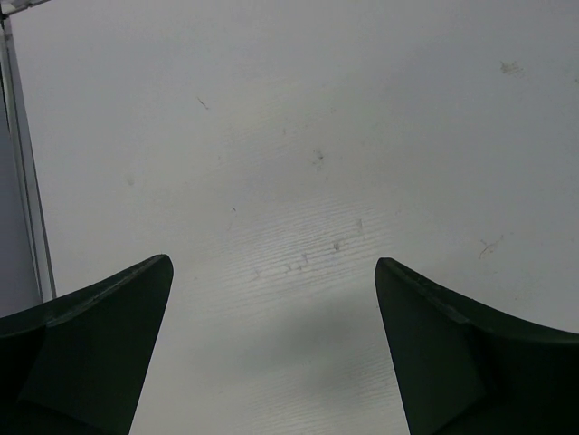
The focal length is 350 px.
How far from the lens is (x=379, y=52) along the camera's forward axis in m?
0.341

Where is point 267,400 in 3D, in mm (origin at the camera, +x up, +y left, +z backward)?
(-152, 16, -303)

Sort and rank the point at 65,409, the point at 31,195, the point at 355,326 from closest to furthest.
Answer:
the point at 65,409 → the point at 355,326 → the point at 31,195

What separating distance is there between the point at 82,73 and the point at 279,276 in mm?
311

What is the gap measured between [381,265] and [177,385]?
255 millimetres

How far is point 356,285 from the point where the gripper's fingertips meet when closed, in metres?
0.177

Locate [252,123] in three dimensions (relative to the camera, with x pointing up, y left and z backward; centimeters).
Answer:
(9.7, 3.2, -34.6)

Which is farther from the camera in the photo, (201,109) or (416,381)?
(201,109)

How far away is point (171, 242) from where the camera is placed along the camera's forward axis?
0.338 metres

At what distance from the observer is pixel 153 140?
1.176 feet

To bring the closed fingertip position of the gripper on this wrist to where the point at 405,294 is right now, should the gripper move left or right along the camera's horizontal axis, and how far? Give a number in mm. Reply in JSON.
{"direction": "right", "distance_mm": 44}

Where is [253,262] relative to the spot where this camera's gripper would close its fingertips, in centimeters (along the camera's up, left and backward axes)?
(-1.9, 2.4, -17.5)

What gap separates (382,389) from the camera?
0.292 metres

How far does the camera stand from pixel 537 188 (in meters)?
0.300

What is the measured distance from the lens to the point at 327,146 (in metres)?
0.332

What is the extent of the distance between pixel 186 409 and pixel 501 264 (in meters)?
0.300

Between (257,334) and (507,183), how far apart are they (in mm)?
255

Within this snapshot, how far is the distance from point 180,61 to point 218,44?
0.044m

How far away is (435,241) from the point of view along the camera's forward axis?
0.305 m

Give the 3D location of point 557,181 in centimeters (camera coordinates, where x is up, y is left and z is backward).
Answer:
(3.6, -23.3, -29.9)

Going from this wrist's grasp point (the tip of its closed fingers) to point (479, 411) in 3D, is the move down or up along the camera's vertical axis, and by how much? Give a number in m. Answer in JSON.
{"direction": "down", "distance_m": 0.022}

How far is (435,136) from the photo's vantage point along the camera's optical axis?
320 millimetres

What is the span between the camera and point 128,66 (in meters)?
0.378

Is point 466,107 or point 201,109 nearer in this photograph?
point 466,107

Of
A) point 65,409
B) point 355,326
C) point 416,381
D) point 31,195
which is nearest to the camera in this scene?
point 65,409

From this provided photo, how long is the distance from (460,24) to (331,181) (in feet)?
0.645

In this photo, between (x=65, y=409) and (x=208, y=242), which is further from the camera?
(x=208, y=242)
